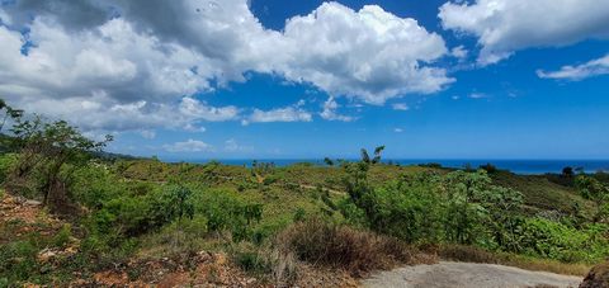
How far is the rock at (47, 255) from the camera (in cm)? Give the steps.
Edge pixels: (39, 260), (57, 251)
Actual size ~ 30.7 cm
Size in pixels = sqrt((57 - 39)**2 + (260 - 251)**2) = 20 px
Focal length ~ 460 px
Distance = focal length * actual size / size in pixels = 460 * 30.7 / 20 = 706.1 cm
